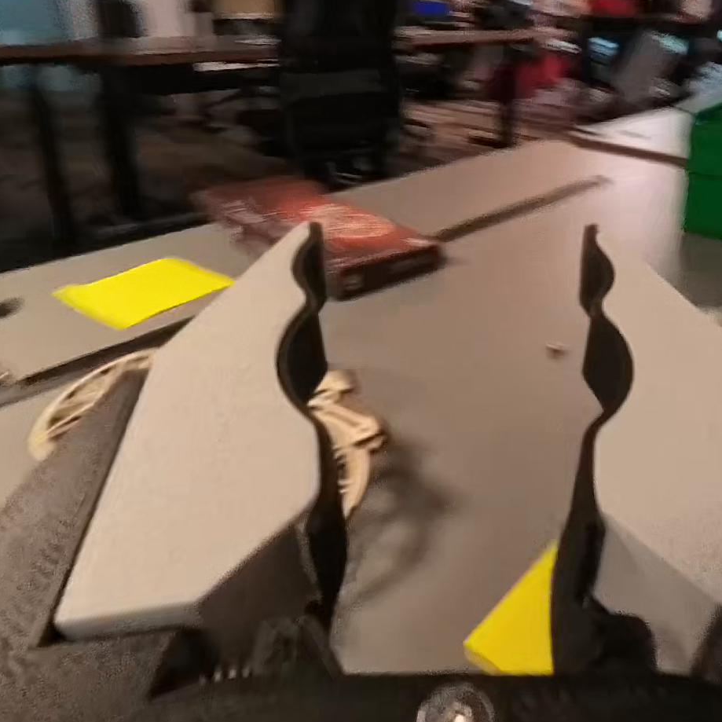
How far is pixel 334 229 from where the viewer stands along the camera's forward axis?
18.50 inches

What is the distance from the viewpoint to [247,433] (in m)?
0.086

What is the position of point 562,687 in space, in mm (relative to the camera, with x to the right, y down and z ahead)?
(17, 27, 54)

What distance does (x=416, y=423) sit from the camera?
0.981ft

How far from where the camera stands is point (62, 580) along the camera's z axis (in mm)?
73

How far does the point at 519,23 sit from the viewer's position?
3245 mm

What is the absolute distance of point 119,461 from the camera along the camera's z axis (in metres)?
0.085

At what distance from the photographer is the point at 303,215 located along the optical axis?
506 millimetres

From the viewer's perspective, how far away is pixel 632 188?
0.598 meters

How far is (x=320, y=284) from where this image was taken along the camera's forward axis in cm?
12.8
